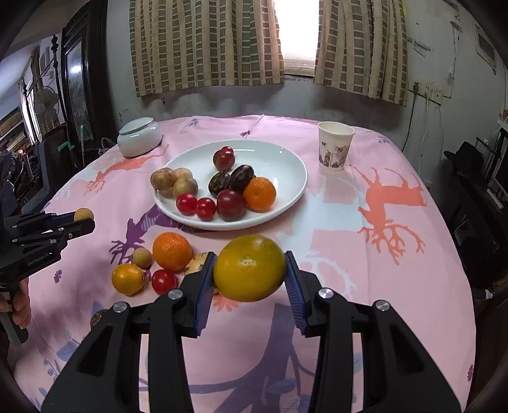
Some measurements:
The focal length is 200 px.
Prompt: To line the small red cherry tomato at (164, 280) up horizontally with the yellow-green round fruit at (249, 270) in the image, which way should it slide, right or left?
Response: right

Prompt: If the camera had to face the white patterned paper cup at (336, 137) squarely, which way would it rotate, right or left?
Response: right

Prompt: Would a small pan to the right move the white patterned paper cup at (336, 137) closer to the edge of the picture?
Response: no

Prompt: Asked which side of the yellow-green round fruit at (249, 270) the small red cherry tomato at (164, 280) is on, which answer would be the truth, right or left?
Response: left

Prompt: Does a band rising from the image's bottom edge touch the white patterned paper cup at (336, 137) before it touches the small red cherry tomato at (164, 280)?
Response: no

